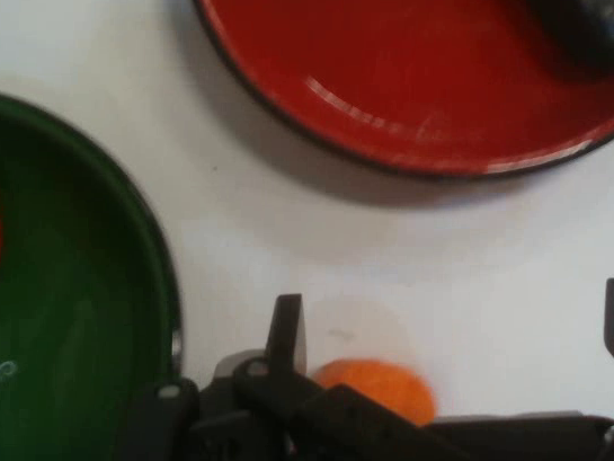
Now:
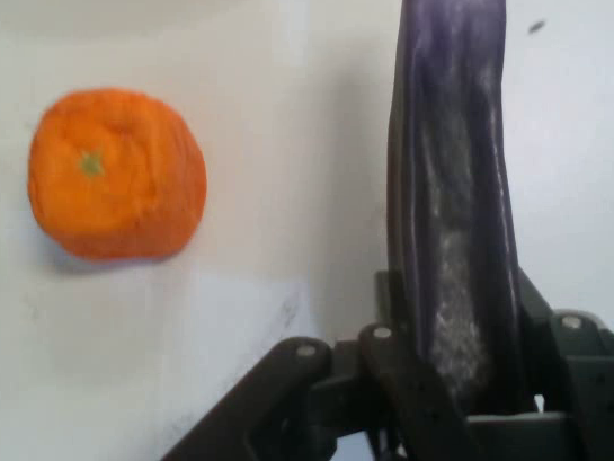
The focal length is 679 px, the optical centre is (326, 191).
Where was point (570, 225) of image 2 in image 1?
out of view
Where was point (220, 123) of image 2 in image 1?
[455, 388]
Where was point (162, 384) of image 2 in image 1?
out of view
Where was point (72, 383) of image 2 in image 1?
out of view
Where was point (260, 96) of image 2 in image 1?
[499, 370]
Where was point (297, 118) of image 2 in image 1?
[532, 404]
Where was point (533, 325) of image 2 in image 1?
on the gripper
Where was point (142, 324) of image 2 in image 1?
out of view
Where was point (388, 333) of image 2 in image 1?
on the gripper
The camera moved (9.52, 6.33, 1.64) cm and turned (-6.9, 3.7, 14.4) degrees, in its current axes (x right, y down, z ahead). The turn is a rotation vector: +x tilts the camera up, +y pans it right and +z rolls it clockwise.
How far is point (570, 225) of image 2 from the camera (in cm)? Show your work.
Match in image 1: out of view, so can't triangulate
Depth by eye ≈ 28.1 cm
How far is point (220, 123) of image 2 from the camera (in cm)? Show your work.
Match in image 1: (455, 388)
Lens distortion: small
Without the rotation = (455, 388) rotated by (6.9, -3.7, -14.4) degrees = (441, 270)
Parallax in x = 441 − 220 = 221 px
Pixels from centre = 441 − 326 = 115 px
Depth = (focal length × move right − pixels from centre × move ahead) / parallax = (679 × 9.52 − 115 × 1.64) / 221 = (6464.08 − 188.6) / 221 = 6275.48 / 221 = 28.4 cm
